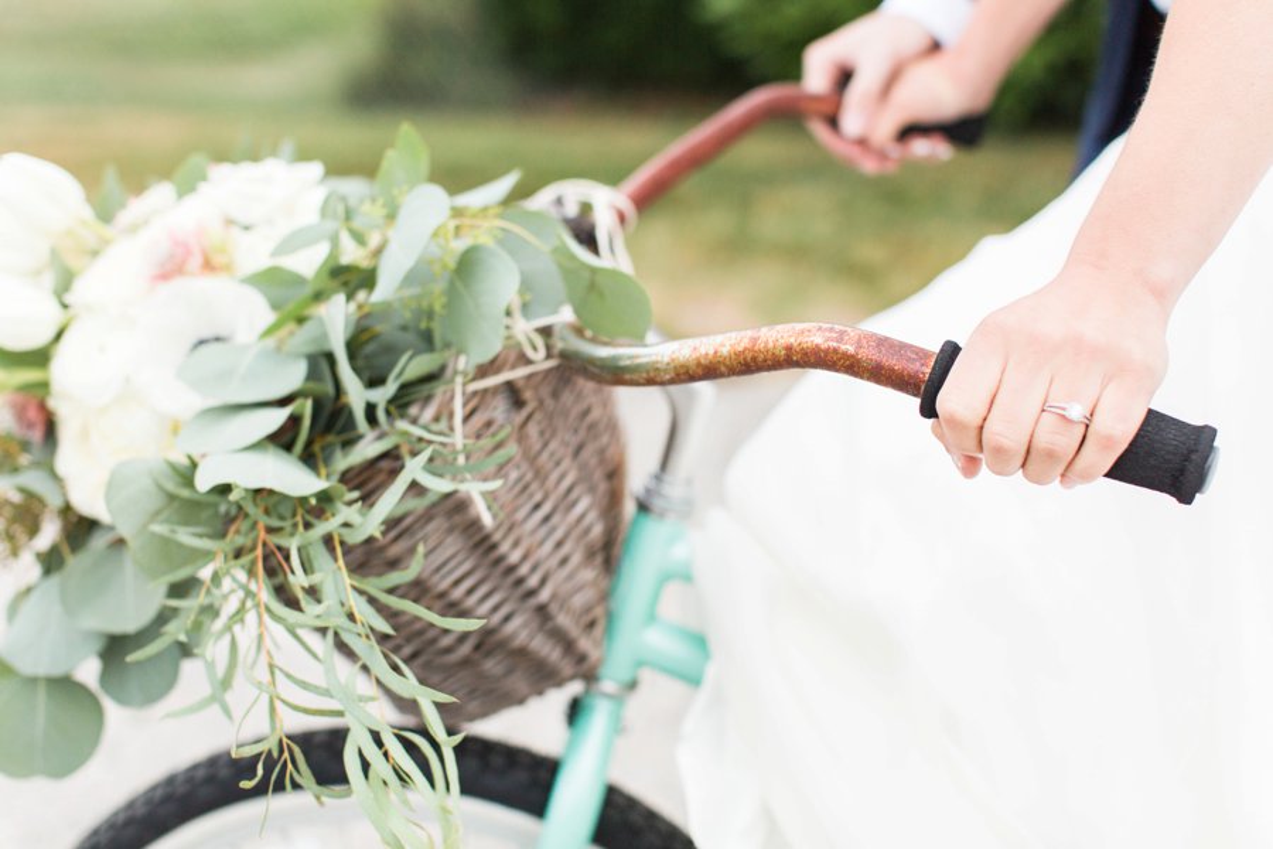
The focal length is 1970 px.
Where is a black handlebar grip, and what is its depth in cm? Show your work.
Position in the image: (1146, 453)
Opposite edges: (928, 377), (1214, 470)
Span in pixels = sqrt((1214 - 928)^2 + (470 - 377)^2) = 301 px
True span: about 13.3 cm
Depth = focal length * true span / span in pixels = 1970 * 13.3 / 301 = 87.0 cm
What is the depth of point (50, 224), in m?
1.094
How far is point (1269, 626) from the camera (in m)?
0.983
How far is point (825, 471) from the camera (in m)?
1.147
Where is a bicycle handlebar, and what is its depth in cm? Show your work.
Position in the image: (873, 364)
Opposite edges: (562, 330), (1218, 449)
Span in pixels = sqrt((1218 - 562)^2 + (449 - 330)^2) = 667 px
True span: about 32.0 cm
Depth = focal length * true span / span in pixels = 1970 * 32.0 / 667 = 94.5 cm
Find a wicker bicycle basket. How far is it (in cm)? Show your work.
Position in the image: (516, 552)
Opposite edges: (454, 722), (567, 371)
Span in pixels = sqrt((567 - 454)^2 + (722 - 371)^2) = 369 px
True span: about 21.0 cm
Depth = focal length * true span / span in pixels = 1970 * 21.0 / 369 = 112.1 cm
